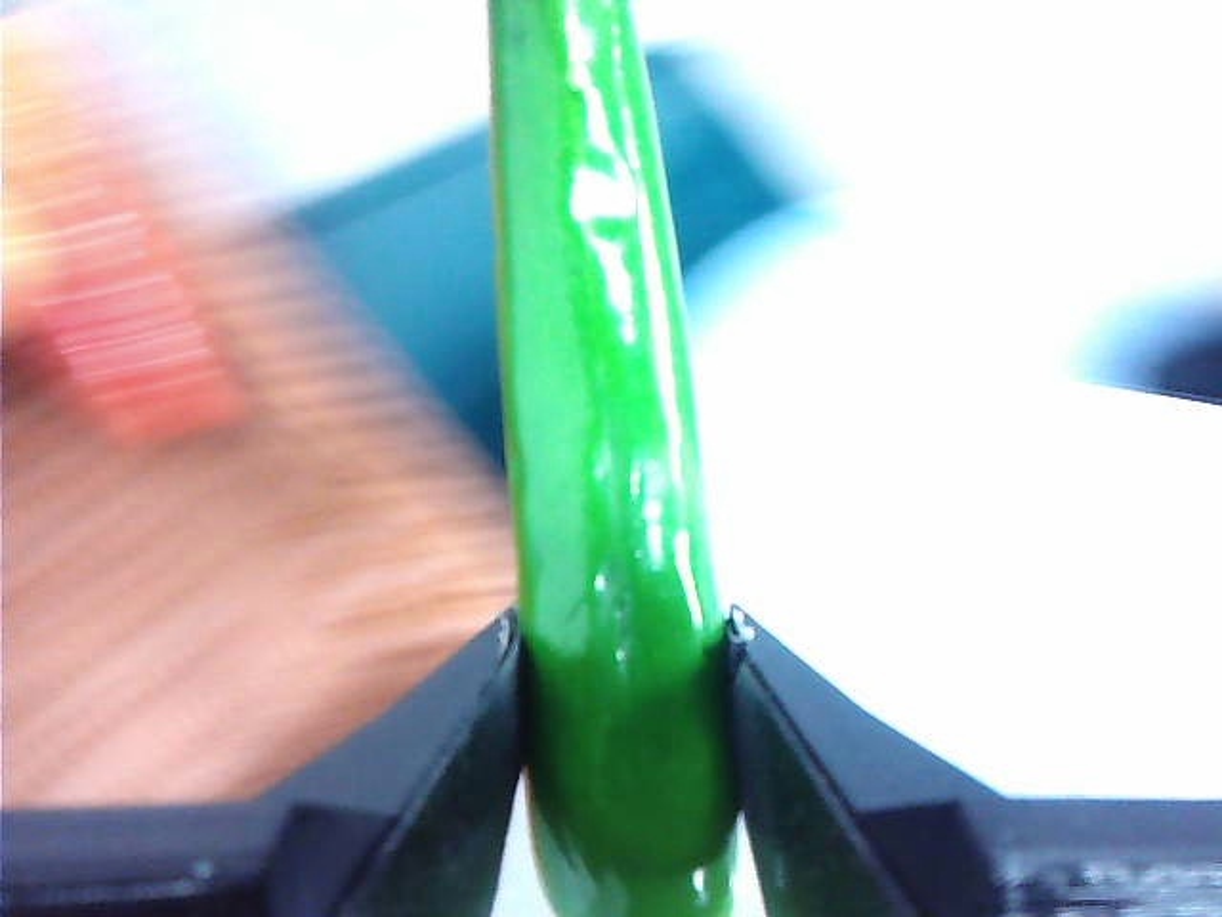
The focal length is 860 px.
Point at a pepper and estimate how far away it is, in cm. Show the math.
Location: (621, 612)
Edges: (509, 464), (697, 451)
Size in pixels = √((697 − 509)² + (464 − 451)²) = 188 px
Actual size ≈ 2.6 cm
Depth = focal length × actual size / size in pixels = 860 × 2.6 / 188 = 11.9 cm
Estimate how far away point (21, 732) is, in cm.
27.1
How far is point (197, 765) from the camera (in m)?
0.28
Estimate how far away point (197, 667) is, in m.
0.29
